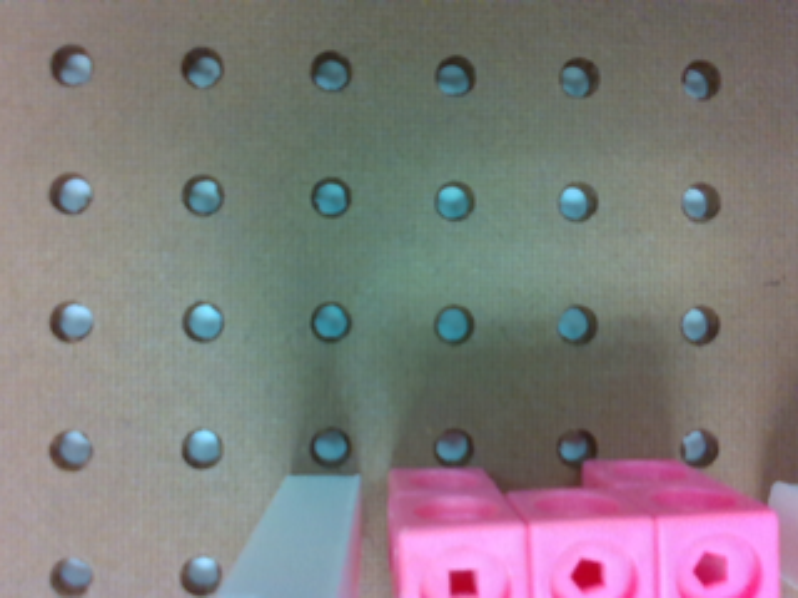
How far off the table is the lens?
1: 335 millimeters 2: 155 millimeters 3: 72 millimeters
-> 2: 155 millimeters
